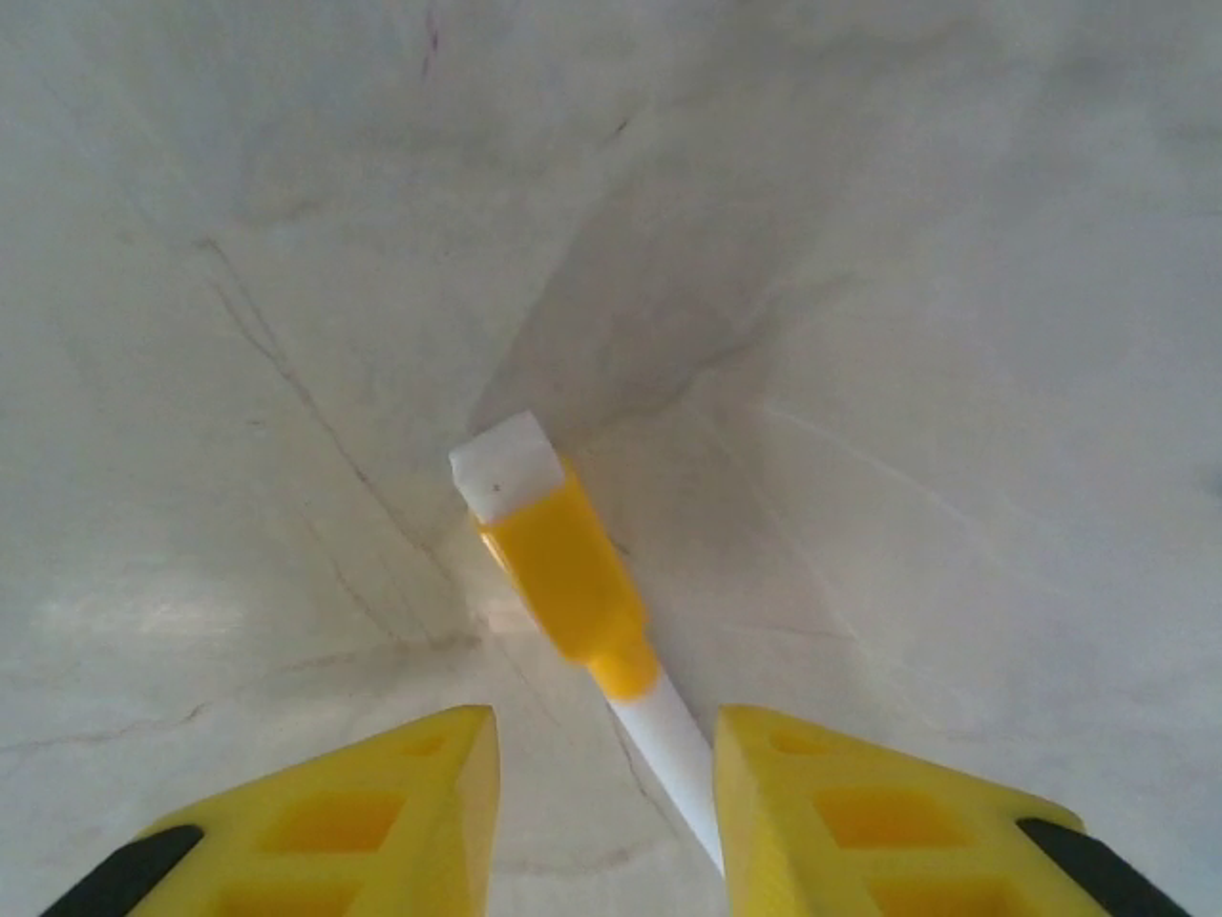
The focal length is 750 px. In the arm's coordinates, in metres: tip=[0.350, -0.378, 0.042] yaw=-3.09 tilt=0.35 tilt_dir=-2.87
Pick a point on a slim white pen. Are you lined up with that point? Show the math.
Slim white pen: pixel (671, 736)
Where the gripper would land: (566, 666)
Error right in the picture ≈ 0.013 m
Error up in the picture ≈ -0.012 m
Picture right, in the arm's axes = (cos(yaw), sin(yaw)) = (cos(-3.09), sin(-3.09)) = (-0.999, -0.052)
Picture up, in the arm's axes = (-sin(yaw), cos(yaw)) = (0.052, -0.999)
Move = error right · picture right + error up · picture up = 0.013 · (-0.999, -0.052) + (-0.012) · (0.052, -0.999) = (-0.014, 0.011) m
New position = tip + move = (0.350, -0.378) + (-0.014, 0.011) = (0.336, -0.367) m
Distance to move = √((-0.014)² + 0.011²) = 0.018 m
Lined up (within 0.02 m)? 0.018 < 0.02, so yes
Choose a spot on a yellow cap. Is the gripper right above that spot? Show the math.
Yellow cap: pixel (569, 583)
Where the gripper would land: (566, 666)
Error right in the picture ≈ -0.002 m
Error up in the picture ≈ 0.020 m
Picture right, in the arm's axes = (cos(yaw), sin(yaw)) = (cos(-3.09), sin(-3.09)) = (-0.999, -0.052)
Picture up, in the arm's axes = (-sin(yaw), cos(yaw)) = (0.052, -0.999)
Move = error right · picture right + error up · picture up = -0.002 · (-0.999, -0.052) + 0.020 · (0.052, -0.999) = (0.003, -0.020) m
New position = tip + move = (0.350, -0.378) + (0.003, -0.020) = (0.353, -0.398) m
Distance to move = √(0.003² + (-0.020)²) = 0.02022 m
Lined up (within 0.02 m)? 0.02022 ≥ 0.02, so no
